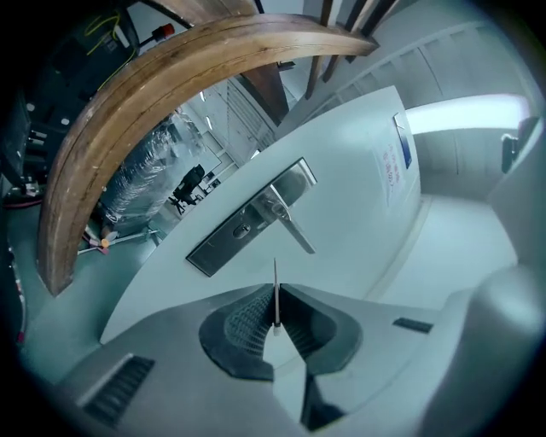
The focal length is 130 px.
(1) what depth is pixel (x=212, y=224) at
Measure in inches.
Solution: 9.6 inches
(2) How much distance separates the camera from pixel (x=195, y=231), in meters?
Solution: 0.236 meters
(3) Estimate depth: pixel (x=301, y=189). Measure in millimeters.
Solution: 287 millimeters
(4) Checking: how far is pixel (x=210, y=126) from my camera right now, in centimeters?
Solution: 449.3 centimeters
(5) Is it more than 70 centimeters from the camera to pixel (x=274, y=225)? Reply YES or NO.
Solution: NO
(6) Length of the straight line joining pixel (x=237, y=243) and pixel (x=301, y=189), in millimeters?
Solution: 185 millimeters
